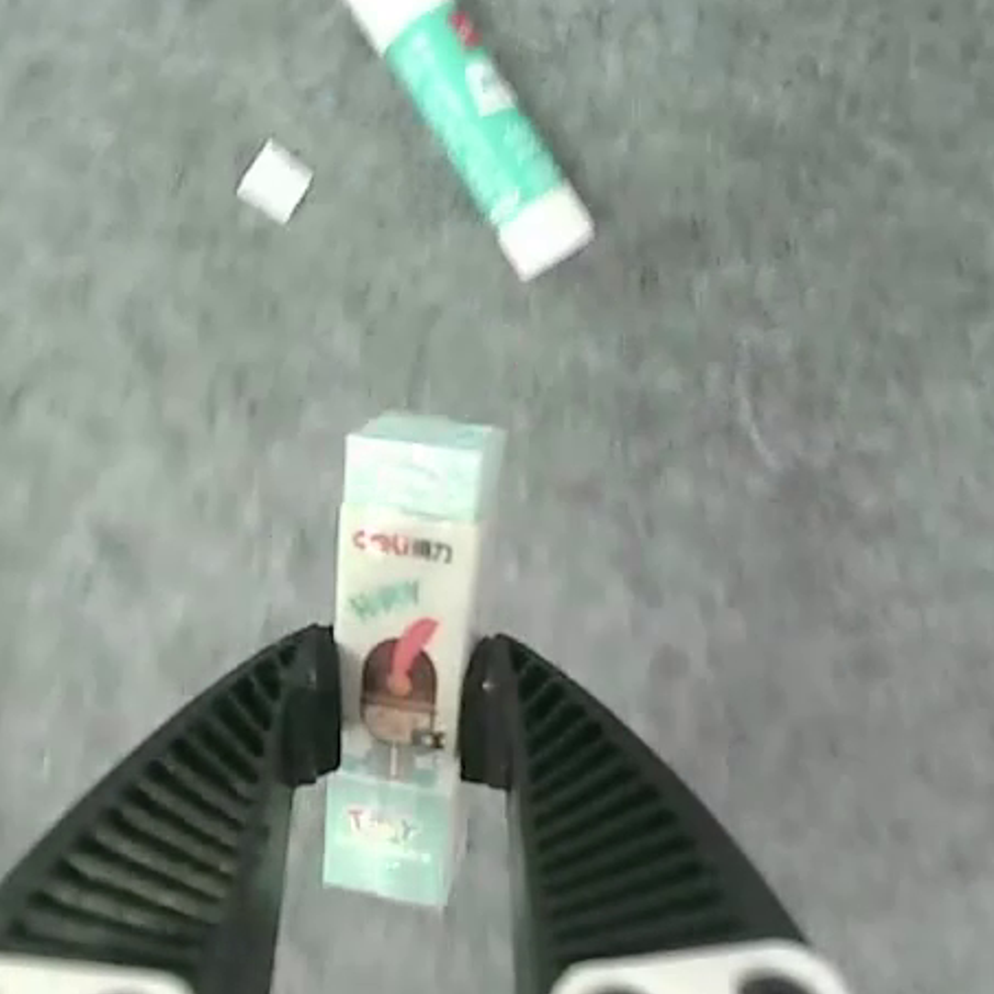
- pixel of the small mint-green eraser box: (415, 547)
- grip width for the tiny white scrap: 1.5 cm.
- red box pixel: No red box in this image.
